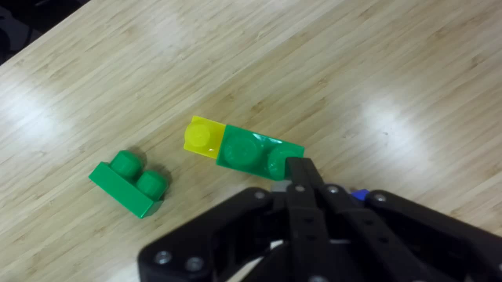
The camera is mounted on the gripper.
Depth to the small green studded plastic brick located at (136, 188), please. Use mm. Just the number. 261
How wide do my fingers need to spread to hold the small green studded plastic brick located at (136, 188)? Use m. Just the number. 0.041
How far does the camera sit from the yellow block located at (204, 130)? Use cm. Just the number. 23.4
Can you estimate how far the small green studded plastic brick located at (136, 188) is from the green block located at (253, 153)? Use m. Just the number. 0.123
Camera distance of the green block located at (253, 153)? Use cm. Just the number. 20.8
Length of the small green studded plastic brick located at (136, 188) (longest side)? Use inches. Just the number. 2.4
